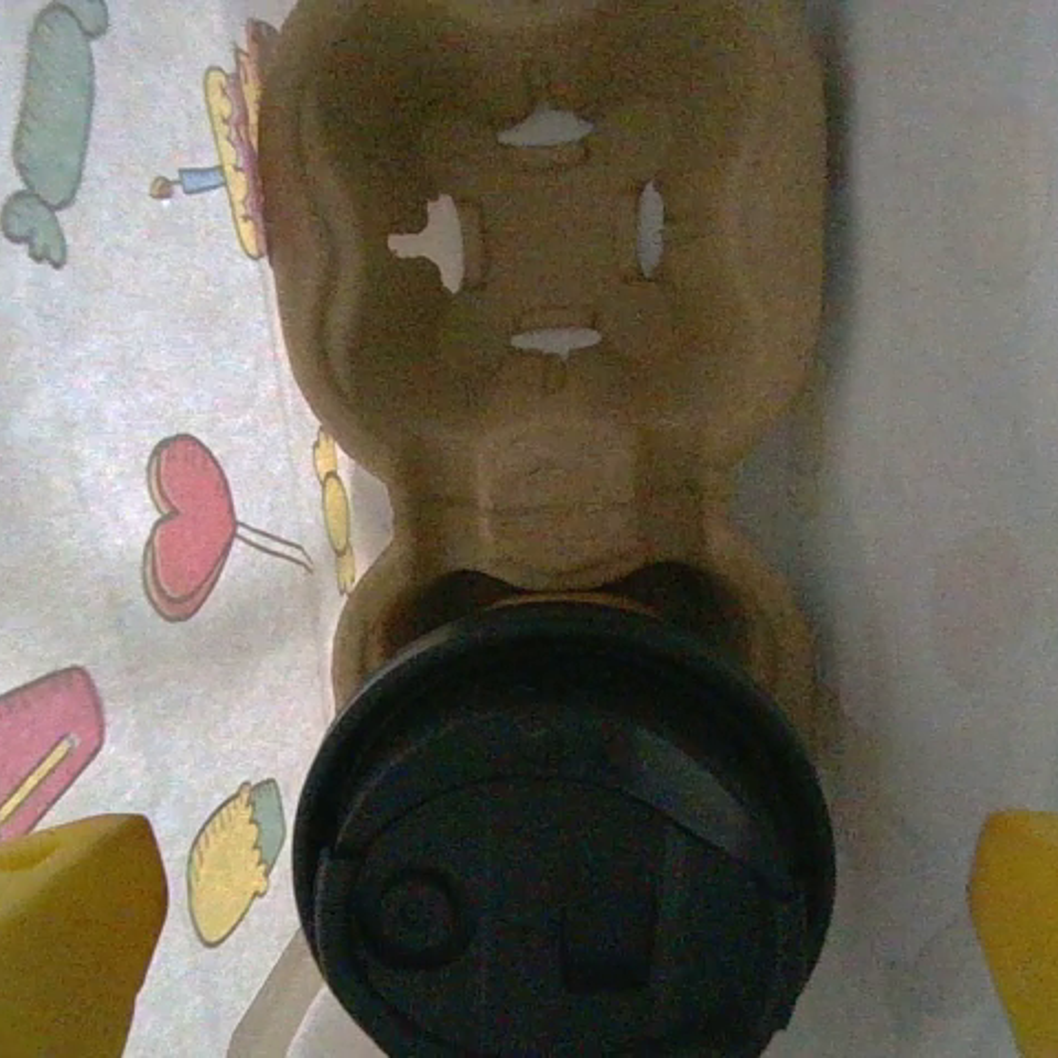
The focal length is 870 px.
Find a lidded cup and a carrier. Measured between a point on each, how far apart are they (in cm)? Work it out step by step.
Lidded cup: at (560, 827), depth ≈ 12.3 cm
Carrier: at (549, 289), depth ≈ 19.3 cm
Offset across the image ≈ 9.7 cm
Depth offset = 19.3 - 12.3 = 7.0 cm
Straight-line distance = √(offset across the image² + depth offset²) = √(9.7² + 7.0²) = 12.0 cm
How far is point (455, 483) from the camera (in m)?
0.178
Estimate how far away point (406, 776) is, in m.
0.123
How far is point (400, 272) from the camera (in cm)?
17.9
